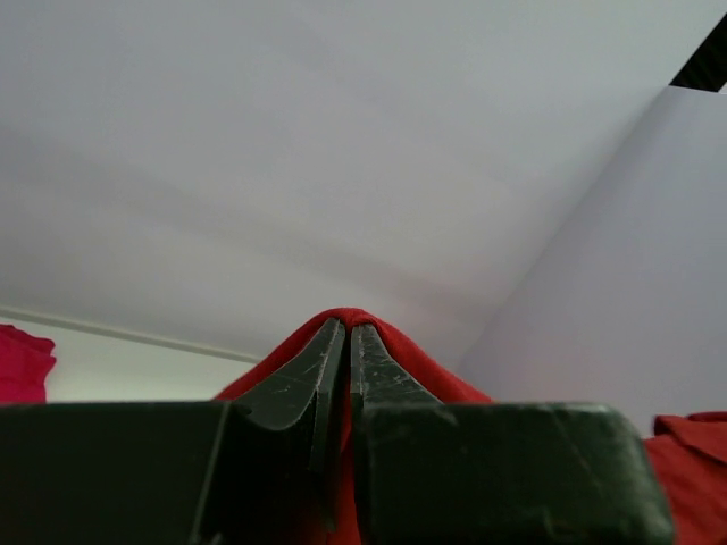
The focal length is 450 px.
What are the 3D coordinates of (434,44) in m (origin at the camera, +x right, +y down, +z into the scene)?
(0.113, -0.390, 0.735)

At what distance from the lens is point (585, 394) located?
3.049ft

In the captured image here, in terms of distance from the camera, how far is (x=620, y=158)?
1.004 m

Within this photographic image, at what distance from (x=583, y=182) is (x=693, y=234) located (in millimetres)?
265

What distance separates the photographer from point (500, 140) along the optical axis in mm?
887

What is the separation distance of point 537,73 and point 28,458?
96.4cm

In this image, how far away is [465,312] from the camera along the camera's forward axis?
3.716ft

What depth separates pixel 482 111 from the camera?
838mm

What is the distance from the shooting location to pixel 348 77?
714mm

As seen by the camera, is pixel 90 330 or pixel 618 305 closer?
pixel 90 330

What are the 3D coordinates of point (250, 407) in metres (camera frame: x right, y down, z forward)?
(-0.020, 0.022, 0.075)

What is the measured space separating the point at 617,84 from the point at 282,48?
70.1 centimetres

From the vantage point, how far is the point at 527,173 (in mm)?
958

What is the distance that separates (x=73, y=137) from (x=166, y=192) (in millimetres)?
142

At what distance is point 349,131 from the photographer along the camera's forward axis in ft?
2.507

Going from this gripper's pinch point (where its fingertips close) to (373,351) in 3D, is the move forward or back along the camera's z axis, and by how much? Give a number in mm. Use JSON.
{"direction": "back", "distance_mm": 40}

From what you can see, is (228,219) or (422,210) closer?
(228,219)

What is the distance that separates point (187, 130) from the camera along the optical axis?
0.670m

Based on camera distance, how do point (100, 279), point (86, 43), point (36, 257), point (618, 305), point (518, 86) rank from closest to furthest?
point (86, 43) → point (36, 257) → point (100, 279) → point (518, 86) → point (618, 305)

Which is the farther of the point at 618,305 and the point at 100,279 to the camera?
the point at 618,305

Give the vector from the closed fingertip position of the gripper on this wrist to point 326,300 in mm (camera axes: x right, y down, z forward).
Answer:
(-79, 29, 798)

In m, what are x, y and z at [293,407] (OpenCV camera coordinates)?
(-0.012, 0.022, 0.075)

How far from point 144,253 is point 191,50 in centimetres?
33.4

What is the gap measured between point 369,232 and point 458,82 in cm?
31.9

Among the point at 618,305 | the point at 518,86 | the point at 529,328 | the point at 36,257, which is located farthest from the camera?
the point at 529,328

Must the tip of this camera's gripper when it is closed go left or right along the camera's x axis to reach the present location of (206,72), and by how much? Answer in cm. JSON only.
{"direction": "left", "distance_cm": 22.6}

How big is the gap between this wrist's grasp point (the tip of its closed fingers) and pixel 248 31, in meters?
0.627
